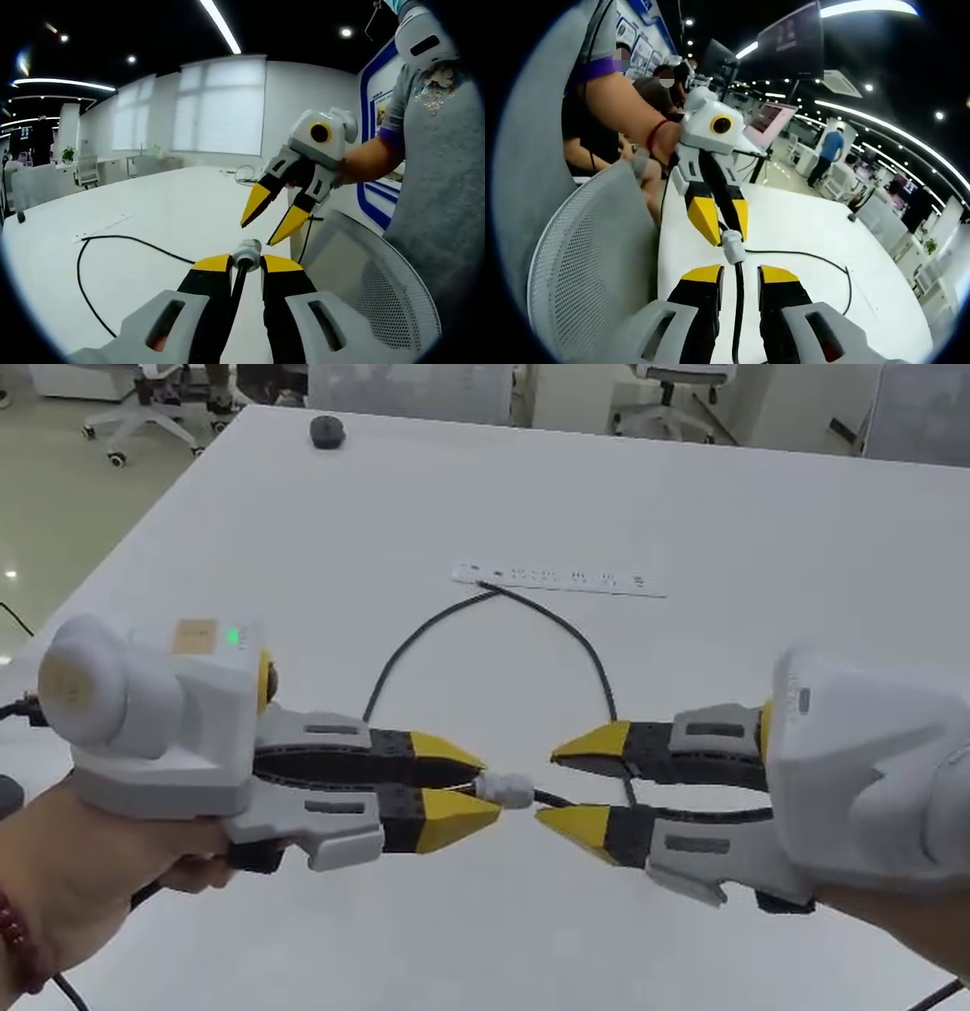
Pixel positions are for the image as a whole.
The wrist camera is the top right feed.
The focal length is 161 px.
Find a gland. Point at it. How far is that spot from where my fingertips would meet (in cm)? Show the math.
Where the fingertips would meet: at (739, 262), depth ≈ 12.5 cm
Gland: at (732, 247), depth ≈ 13.7 cm
Ahead = object depth − fingertip depth = 13.7 − 12.5 = 1.2 cm
Right of the fingertips ≈ -0.6 cm
Down from the fingertips ≈ -1.0 cm
Total distance = √(ahead² + right² + down²) = √(1.2² + (-0.6)² + (-1.0)²) = 1.7 cm
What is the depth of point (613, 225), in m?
0.197
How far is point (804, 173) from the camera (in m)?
3.909
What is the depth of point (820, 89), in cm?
356.9
